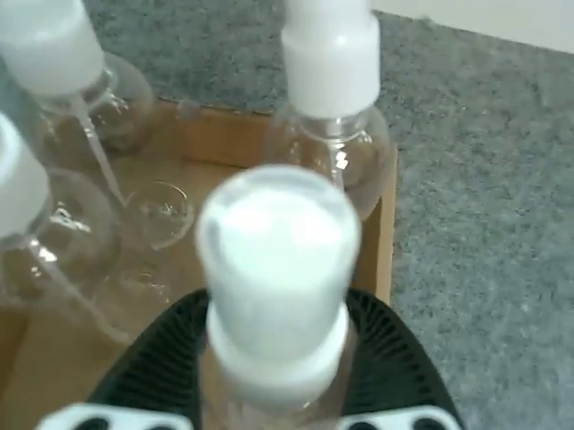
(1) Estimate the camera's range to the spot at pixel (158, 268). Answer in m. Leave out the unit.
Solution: 0.187
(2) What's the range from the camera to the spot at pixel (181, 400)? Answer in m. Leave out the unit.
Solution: 0.081
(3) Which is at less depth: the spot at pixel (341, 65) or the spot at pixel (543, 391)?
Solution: spot at pixel (341, 65)
